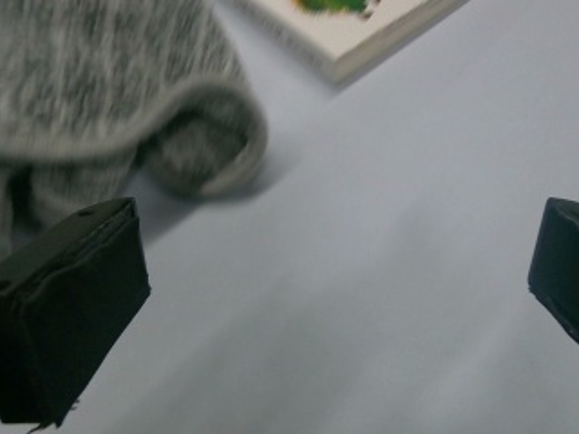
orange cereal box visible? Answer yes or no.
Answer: No
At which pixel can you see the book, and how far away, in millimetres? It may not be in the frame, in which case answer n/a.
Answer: (355, 28), 191mm
